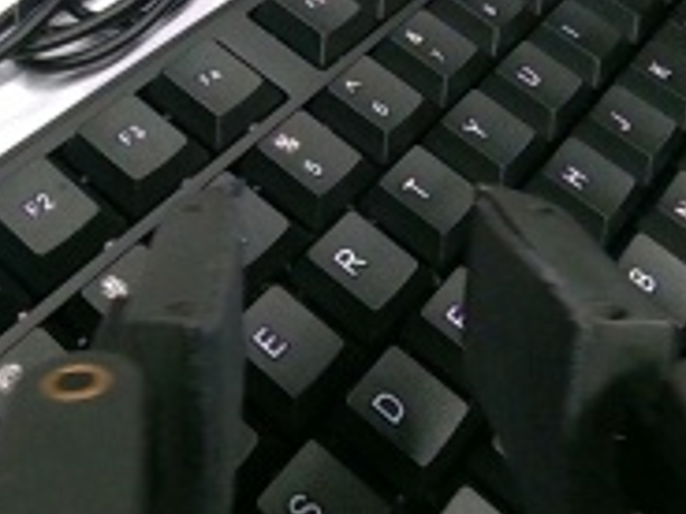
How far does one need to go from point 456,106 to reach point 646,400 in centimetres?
8.3

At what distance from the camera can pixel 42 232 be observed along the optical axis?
0.385 feet

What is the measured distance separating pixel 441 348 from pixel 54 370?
69 mm

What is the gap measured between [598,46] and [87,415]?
0.446 ft

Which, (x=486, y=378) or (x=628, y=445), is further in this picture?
(x=486, y=378)

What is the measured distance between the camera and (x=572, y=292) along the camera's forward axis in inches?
3.04

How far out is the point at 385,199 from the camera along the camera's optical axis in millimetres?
136

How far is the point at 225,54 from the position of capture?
142 mm

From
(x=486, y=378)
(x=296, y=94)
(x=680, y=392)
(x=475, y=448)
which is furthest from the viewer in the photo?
(x=296, y=94)

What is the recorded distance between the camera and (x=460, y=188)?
5.46 inches

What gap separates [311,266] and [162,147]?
3.1 centimetres

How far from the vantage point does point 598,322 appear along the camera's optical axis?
7.4cm

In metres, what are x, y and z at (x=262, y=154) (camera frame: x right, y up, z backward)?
(-0.014, 0.017, -0.134)

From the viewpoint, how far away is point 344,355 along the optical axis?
0.396ft

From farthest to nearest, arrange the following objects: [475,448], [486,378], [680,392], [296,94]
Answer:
[296,94] > [475,448] > [486,378] > [680,392]

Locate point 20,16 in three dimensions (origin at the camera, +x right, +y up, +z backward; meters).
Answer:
(-0.066, 0.049, -0.159)

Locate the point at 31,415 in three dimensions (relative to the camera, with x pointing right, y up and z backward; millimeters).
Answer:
(-24, -12, -62)

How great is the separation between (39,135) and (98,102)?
0.012m

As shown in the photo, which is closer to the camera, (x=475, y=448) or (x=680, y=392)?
(x=680, y=392)

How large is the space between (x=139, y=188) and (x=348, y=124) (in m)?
0.040

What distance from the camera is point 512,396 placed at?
89 mm

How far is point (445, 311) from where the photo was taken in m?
0.127
